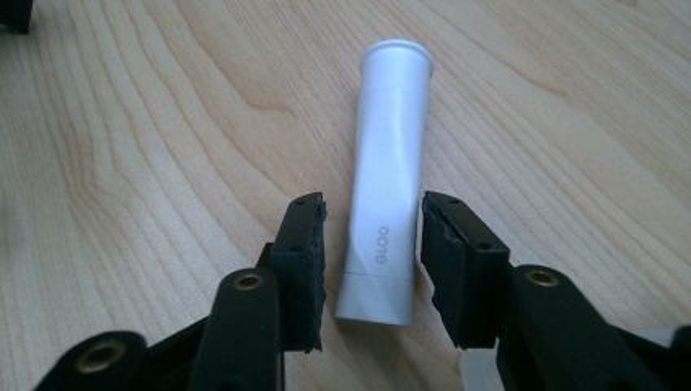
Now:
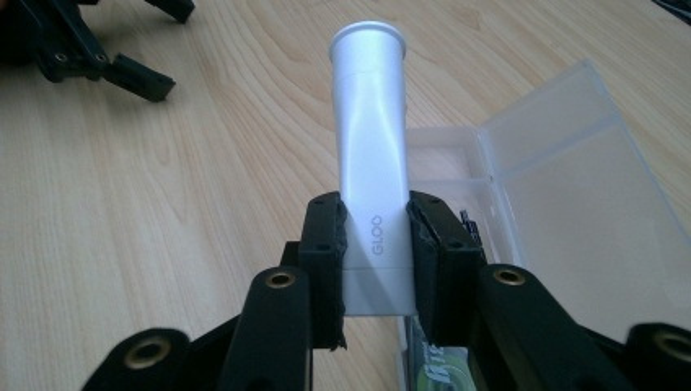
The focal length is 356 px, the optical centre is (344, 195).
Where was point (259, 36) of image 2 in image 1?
[184, 51]
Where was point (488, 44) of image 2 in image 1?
[662, 40]
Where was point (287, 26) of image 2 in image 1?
[241, 24]
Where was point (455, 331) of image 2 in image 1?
on the gripper
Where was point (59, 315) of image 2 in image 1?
out of view
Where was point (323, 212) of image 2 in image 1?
on the gripper
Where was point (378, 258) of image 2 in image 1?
moved
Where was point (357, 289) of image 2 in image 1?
moved
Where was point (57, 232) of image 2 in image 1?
out of view
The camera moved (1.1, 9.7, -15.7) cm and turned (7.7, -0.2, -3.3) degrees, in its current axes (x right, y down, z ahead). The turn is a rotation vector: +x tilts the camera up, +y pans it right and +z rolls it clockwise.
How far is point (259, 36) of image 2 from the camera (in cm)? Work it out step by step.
In image 1: (184, 51)
Lens distortion: small
With the camera's turn undone = (184, 51) rotated by (-7.7, 0.2, 3.3) degrees = (199, 96)
Shift in x = 199 - 259 = -60 px
Pixels from centre = 199 - 344 = -145 px
Depth = (focal length * move right - pixels from centre * move ahead) / shift = (356 * 1.1 - (-145) * (-15.7)) / (-60) = (391.6 - 2276.5) / (-60) = -1884.9 / (-60) = 31.4 cm
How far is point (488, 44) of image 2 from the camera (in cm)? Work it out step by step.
In image 1: (662, 40)
Lens distortion: small
With the camera's turn undone = (662, 40) rotated by (-7.7, 0.2, 3.3) degrees = (657, 111)
Shift in x = 657 - 488 = 169 px
Pixels from centre = 657 - 344 = 313 px
Depth = (focal length * move right - pixels from centre * move ahead) / shift = (356 * 1.1 - 313 * (-15.7)) / 169 = (391.6 - (-4914.1)) / 169 = 5305.7 / 169 = 31.4 cm
